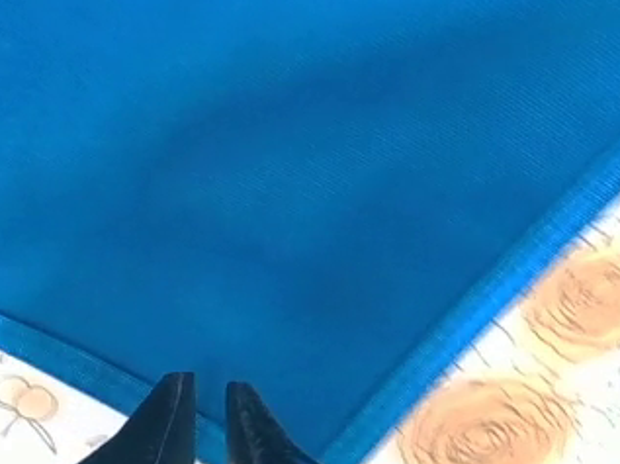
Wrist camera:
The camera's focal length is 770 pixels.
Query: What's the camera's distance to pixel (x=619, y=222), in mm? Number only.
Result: 151
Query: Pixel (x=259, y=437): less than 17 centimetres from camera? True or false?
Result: True.
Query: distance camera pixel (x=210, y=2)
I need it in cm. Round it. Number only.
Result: 13
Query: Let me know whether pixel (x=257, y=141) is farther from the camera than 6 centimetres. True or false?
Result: True.
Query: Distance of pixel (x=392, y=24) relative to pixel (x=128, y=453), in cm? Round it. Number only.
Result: 8
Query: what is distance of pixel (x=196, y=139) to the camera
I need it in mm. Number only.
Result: 139
